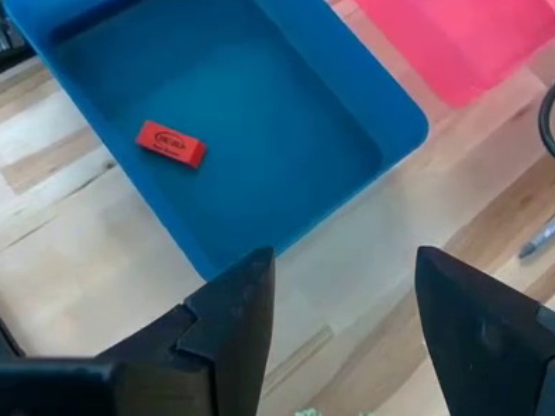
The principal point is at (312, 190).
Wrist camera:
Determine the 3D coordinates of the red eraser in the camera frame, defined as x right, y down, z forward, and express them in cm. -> (-10.7, -3.5, 34.5)
